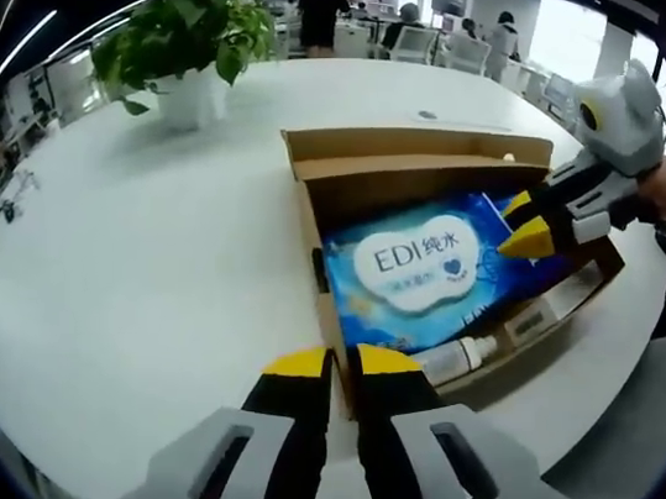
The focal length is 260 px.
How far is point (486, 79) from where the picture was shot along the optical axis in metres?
0.860

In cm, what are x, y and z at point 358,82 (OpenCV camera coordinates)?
(6.7, -45.0, 59.8)

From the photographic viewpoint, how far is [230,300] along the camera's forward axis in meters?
0.220

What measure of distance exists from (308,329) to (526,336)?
189mm

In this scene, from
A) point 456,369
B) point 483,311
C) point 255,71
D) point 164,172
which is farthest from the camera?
point 255,71

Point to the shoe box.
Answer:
(420, 159)

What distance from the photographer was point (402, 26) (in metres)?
1.695

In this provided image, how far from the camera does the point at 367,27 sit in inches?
86.84

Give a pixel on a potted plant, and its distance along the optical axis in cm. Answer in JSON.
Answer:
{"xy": [184, 42], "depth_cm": 25.0}

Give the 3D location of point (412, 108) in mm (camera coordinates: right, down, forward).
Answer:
(174, -311, 498)

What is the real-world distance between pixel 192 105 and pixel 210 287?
0.363 meters

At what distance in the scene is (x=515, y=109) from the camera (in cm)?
62.6

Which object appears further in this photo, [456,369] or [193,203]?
[193,203]

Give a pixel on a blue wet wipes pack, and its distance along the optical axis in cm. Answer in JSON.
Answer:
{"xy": [426, 271], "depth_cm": 19.5}

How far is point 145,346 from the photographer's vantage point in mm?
183

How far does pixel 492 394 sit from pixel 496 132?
544 millimetres

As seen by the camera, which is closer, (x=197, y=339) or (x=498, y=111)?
(x=197, y=339)

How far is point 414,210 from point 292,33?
2994 mm

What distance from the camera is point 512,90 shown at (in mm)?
2911

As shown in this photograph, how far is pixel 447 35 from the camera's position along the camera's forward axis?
86.23 inches
